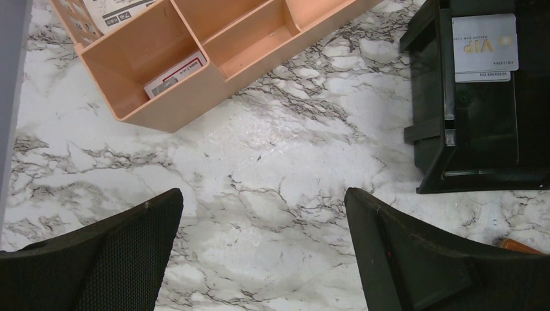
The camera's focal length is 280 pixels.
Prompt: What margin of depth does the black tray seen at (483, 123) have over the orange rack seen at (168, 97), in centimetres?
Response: 5.8 cm.

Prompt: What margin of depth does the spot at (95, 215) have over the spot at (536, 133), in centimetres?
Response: 4.4 cm.

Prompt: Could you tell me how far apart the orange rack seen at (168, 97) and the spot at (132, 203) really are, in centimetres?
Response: 14.3 cm.

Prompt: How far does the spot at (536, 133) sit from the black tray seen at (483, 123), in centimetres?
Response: 4.2 cm.

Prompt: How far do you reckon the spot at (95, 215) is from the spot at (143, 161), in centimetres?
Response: 8.0 cm.

